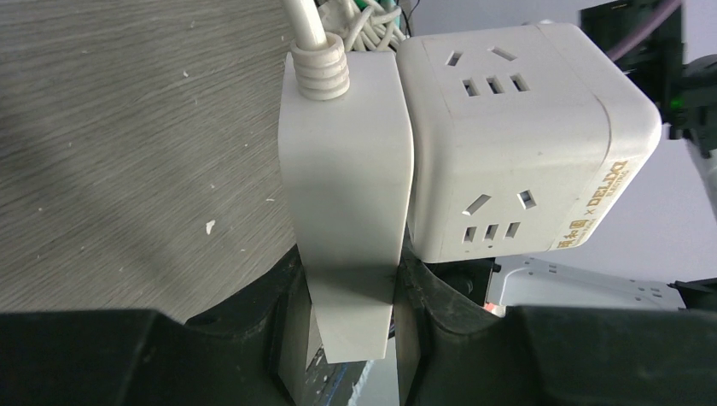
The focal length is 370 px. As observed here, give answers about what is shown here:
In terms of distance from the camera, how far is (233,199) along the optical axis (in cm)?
26.8

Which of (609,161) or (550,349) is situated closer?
(550,349)

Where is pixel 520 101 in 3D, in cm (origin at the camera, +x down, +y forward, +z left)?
(-2.5, 9.2, -4.0)

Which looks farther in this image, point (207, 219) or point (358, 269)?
point (207, 219)

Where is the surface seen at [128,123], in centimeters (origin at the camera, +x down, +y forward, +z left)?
(-4.3, 19.7, 12.4)

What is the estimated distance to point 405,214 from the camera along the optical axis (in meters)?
0.099

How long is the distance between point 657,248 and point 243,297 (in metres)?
0.785

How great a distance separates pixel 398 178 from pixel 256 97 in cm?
23.0

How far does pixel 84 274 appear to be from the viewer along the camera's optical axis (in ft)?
0.590

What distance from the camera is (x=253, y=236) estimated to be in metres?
0.289

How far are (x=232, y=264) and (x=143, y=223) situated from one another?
0.077m

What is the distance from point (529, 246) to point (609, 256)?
0.701 metres

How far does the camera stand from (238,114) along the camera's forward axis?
269 mm

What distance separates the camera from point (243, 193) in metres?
0.277

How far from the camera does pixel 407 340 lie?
0.314 ft

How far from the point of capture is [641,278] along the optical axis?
67.1 centimetres

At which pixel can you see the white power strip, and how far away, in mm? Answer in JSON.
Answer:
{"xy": [515, 144], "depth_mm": 87}

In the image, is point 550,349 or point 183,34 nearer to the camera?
point 550,349
